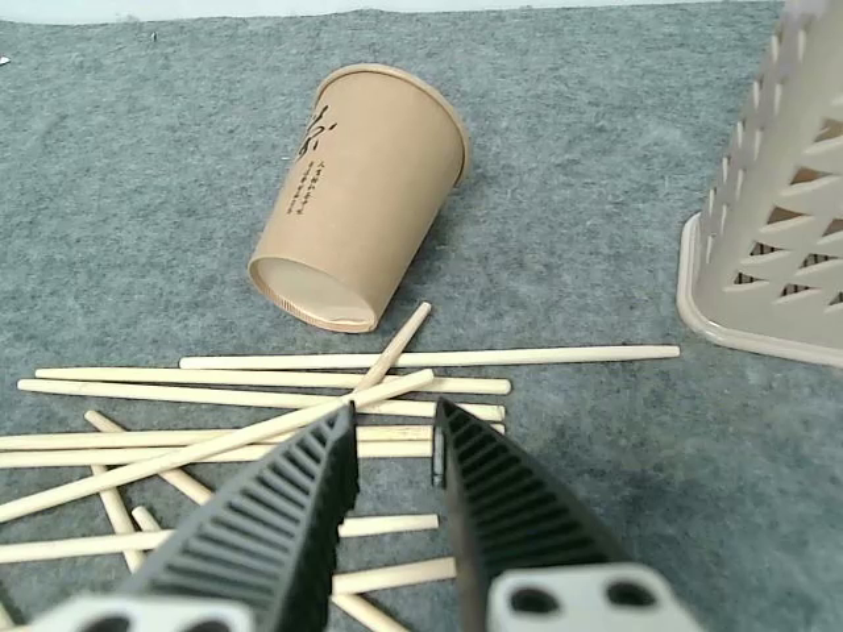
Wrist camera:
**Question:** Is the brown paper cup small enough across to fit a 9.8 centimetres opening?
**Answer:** yes

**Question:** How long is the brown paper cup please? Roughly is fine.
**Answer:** approximately 10 centimetres

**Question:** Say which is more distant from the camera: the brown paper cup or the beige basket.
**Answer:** the brown paper cup

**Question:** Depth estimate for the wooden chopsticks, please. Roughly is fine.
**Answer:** approximately 22 centimetres

